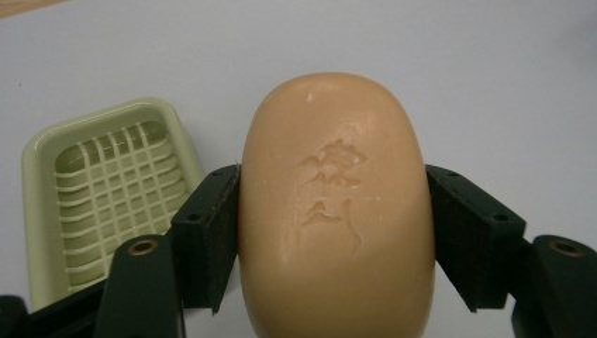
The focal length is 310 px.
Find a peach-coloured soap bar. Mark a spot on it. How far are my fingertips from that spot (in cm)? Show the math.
Where the fingertips would meet: pixel (324, 189), depth ~ 11.4 cm
Peach-coloured soap bar: pixel (337, 254), depth ~ 7.2 cm
Forward = object depth - fingertip depth = 7.2 - 11.4 = -4.2 cm
Right of the fingertips ~ -0.1 cm
Down from the fingertips ~ 1.3 cm
Total distance = sqrt(forward**2 + right**2 + down**2) = sqrt((-4.2)**2 + (-0.1)**2 + 1.3**2) = 4.4 cm
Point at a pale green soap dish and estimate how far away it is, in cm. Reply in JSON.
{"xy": [113, 172], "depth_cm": 18.2}
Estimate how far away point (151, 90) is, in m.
0.234
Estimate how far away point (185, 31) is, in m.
0.268
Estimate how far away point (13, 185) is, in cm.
19.3
